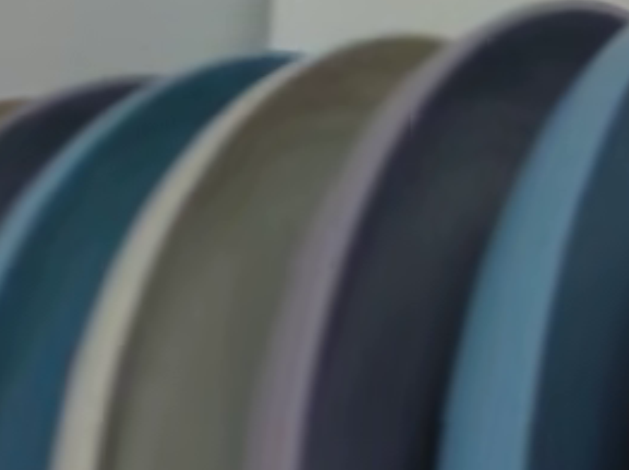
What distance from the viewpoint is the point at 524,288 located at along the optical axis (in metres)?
0.216

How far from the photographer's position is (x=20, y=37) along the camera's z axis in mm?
521

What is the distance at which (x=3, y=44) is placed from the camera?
0.519 meters

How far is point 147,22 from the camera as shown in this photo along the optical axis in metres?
0.537
